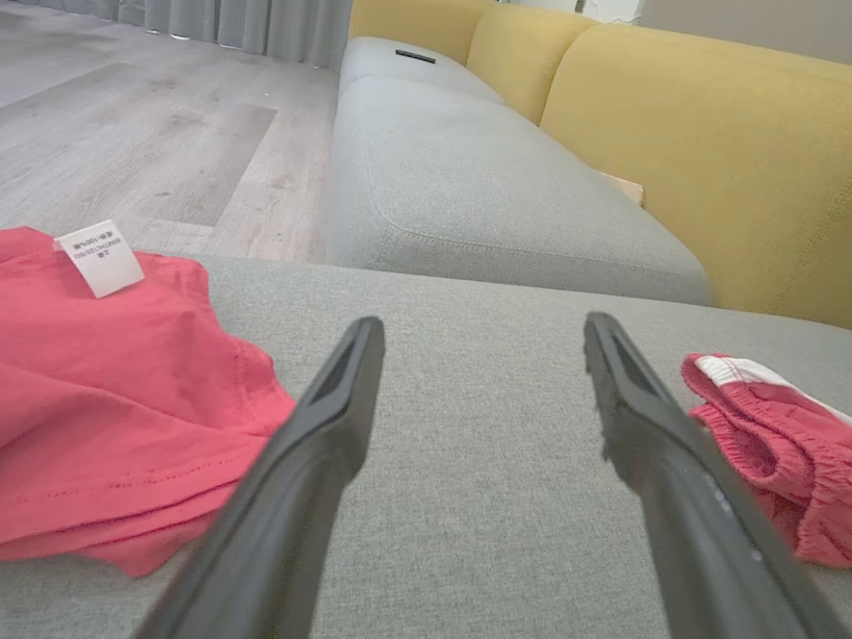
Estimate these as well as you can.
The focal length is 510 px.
What's the range from the camera to the yellow backrest located at 810,163 (centimeters)? 71.8 cm
What's the range from the camera to the red garment located at 71,411 (centimeters)? 18.7 cm
What's the range from the camera to the white label (centimeters)? 24.4 cm
The white label length (centimeters)? 3.4 cm
